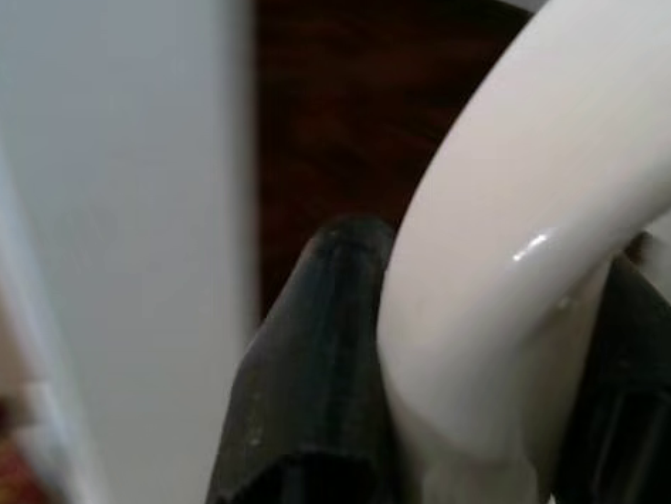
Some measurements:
**Question:** So is pixel 48,166 further from the camera than 20 centimeters, would you say? Return a boolean.
**Answer:** true

**Question:** If you measured straight from pixel 39,243 to pixel 440,416 with a ruler, what would you get in cm?
**Answer:** 36.2 centimeters

**Question:** I'd like to know which is nearer the camera: pixel 440,416 or pixel 6,121.
**Answer:** pixel 440,416

**Question:** how far away is pixel 451,484 from pixel 33,144
Answer in cm.
**Answer:** 33.1 centimeters

**Question:** Roughly how much farther back than pixel 451,484 is pixel 33,144 in cm?
**Answer:** 26.6 centimeters

**Question:** Tell me how far into the scene pixel 39,243 sits, measured from the camera. Answer in cm.
**Answer:** 36.3 centimeters

**Question:** For this image, determine the depth of pixel 668,152. Answer in cm.
**Answer:** 5.9 centimeters

